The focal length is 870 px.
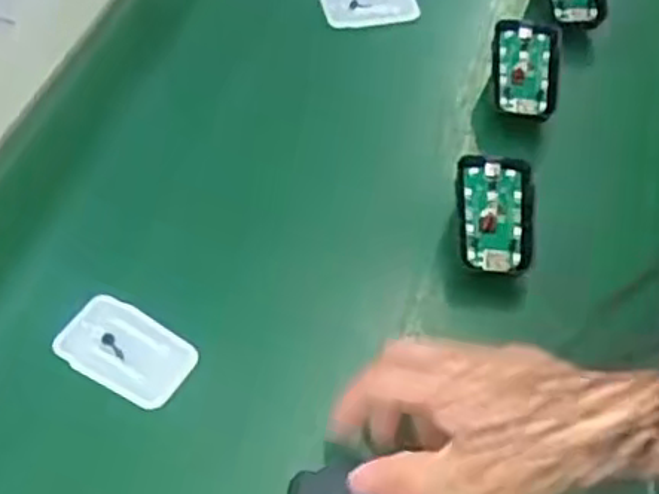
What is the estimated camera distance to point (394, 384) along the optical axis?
1.284ft

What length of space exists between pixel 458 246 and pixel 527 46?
0.163 m

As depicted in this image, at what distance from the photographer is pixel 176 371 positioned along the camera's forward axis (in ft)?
1.452

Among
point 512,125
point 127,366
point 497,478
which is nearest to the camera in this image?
point 497,478

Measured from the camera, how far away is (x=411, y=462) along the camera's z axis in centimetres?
36.2

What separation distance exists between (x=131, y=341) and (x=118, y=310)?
21mm

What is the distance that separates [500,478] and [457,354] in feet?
0.218

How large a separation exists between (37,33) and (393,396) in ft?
1.294

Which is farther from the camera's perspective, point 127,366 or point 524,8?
point 524,8

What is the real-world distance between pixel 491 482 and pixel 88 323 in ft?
0.744

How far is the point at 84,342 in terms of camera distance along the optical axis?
17.56 inches

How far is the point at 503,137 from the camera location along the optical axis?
1.871ft

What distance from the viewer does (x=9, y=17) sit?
59.2 centimetres

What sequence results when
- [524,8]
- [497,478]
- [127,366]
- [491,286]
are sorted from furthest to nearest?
[524,8]
[491,286]
[127,366]
[497,478]

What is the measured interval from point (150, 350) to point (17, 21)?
0.286m

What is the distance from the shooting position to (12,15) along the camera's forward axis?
0.593 meters

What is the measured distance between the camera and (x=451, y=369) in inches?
15.12

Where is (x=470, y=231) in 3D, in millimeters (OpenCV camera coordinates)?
(79, -9, 493)

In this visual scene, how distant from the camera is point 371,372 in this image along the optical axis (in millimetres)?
403

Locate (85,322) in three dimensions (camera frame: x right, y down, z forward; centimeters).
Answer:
(-12.9, 4.0, 45.4)

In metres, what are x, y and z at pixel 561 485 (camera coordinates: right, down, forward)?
(0.088, 0.091, 0.336)

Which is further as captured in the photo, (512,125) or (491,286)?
(512,125)

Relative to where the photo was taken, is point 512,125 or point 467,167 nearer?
point 467,167
